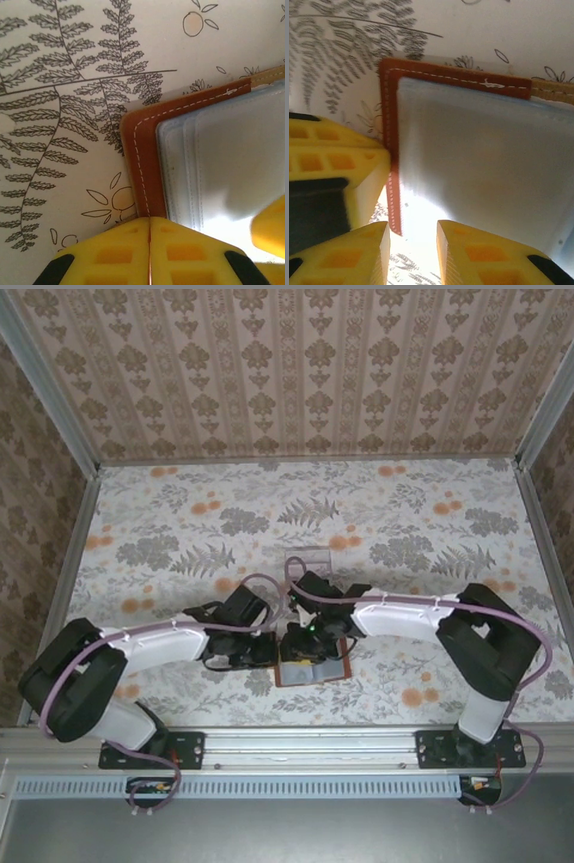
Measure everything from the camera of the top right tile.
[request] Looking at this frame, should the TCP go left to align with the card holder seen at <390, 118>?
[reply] yes
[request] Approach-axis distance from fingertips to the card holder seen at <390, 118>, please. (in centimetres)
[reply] Approximately 3.1 centimetres.
